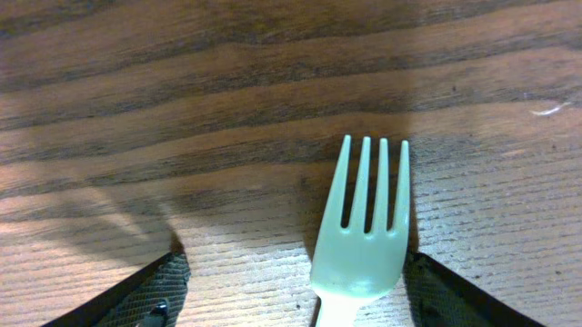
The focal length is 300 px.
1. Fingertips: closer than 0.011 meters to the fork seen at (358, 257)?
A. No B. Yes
A.
